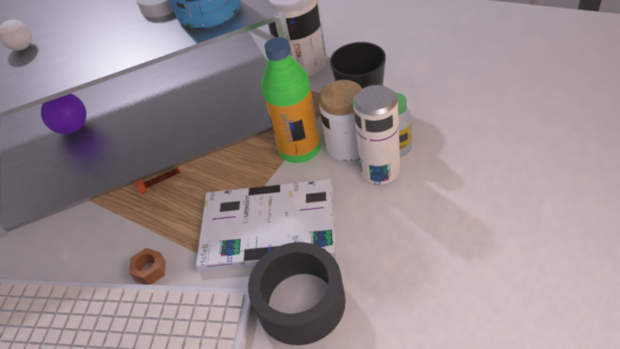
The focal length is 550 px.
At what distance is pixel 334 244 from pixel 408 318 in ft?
0.431

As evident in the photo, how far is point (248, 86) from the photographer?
2.961 ft

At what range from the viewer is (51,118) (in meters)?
0.840

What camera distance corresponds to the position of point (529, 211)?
2.205ft

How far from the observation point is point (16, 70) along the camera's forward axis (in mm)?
708

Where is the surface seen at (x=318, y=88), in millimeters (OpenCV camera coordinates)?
(14, -139, 885)

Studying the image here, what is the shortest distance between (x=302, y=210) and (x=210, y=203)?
4.99 inches

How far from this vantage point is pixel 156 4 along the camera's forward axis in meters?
0.731

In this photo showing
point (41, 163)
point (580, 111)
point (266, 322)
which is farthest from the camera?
point (41, 163)

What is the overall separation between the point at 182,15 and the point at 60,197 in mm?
323

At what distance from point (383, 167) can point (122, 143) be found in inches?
16.37

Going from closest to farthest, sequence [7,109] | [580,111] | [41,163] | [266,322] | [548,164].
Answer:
[266,322] < [7,109] < [548,164] < [580,111] < [41,163]

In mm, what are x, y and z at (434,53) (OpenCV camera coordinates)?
(205, -199, 901)

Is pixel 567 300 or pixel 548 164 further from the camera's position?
pixel 548 164

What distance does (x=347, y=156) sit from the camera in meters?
0.756

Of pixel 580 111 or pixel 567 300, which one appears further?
pixel 580 111

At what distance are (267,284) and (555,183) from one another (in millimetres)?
383

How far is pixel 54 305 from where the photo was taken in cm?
66.1

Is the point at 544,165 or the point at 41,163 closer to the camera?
the point at 544,165

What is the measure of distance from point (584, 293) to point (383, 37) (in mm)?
540

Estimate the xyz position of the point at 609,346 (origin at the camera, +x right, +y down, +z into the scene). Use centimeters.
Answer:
(30.2, 17.3, 55.2)

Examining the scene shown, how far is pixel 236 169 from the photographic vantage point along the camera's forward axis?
791mm

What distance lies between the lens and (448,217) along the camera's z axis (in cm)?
68.3
